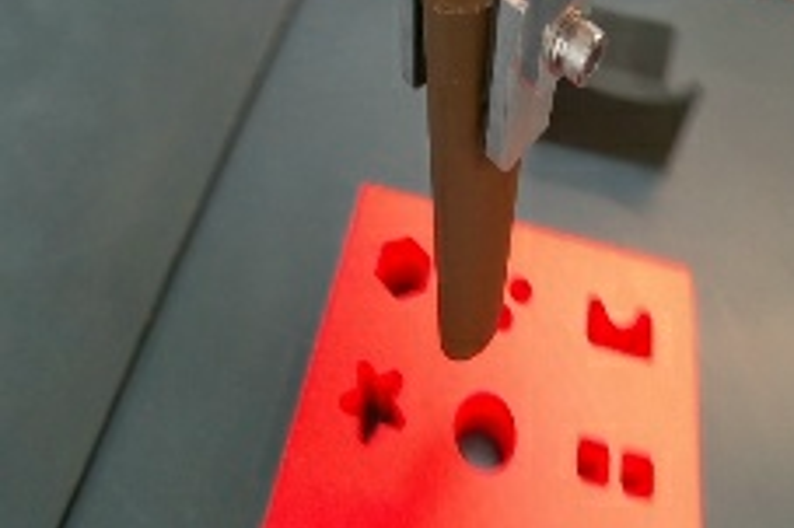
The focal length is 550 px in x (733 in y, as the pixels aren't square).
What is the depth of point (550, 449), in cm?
30.9
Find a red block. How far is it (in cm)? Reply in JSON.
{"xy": [575, 519], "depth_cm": 29.3}
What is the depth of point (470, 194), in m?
0.157
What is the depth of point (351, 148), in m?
0.467
